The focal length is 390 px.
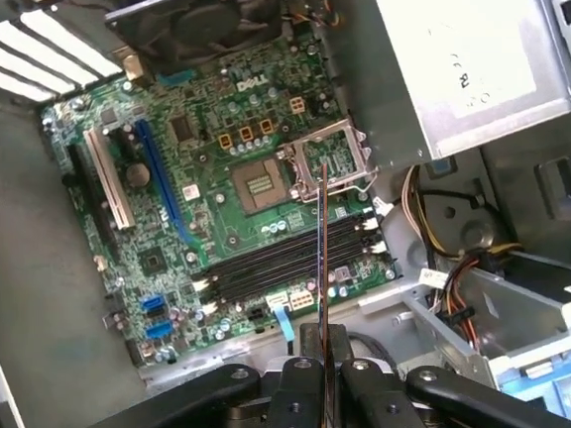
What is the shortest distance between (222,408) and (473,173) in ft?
1.045

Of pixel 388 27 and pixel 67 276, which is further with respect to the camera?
pixel 67 276

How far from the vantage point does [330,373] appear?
12.7 centimetres

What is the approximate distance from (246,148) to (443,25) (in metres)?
0.188

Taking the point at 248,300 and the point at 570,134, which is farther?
the point at 248,300

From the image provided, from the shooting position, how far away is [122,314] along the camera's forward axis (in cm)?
34.1

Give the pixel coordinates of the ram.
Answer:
(322, 271)

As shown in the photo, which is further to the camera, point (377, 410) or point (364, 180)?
point (364, 180)

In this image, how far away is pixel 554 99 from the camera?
0.191m

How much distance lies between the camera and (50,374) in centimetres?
25.6

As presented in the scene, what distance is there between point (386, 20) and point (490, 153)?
0.642 feet

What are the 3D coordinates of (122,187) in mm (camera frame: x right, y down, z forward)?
(-141, -23, 342)

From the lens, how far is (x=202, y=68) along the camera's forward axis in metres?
0.335

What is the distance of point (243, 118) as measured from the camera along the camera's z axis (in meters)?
0.337

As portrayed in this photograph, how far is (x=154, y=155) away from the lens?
33.1cm

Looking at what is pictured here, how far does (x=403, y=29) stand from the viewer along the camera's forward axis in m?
0.191

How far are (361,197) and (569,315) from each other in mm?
177

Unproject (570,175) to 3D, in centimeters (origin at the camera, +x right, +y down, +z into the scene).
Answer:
(14.6, -2.0, 19.4)
